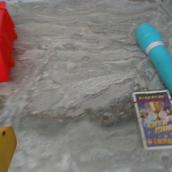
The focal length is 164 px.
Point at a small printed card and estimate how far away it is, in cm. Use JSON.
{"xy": [157, 118], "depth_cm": 23.9}
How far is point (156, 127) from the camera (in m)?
0.232
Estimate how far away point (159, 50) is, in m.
0.306
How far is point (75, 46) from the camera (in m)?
0.369
